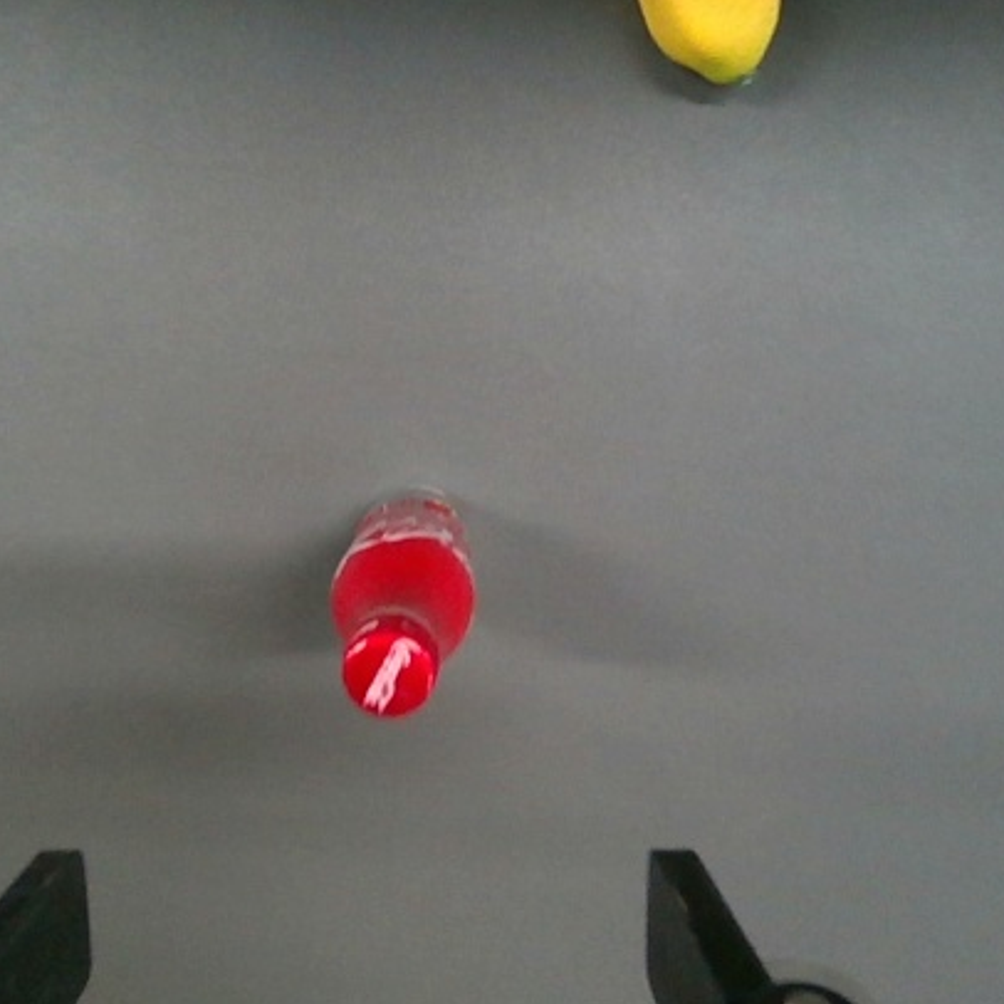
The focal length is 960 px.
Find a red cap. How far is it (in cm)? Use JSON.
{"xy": [391, 656], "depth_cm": 26.8}
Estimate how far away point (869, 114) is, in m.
0.40
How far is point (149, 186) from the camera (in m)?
0.41
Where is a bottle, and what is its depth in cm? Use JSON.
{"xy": [401, 594], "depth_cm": 29.8}
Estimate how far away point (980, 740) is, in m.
0.46
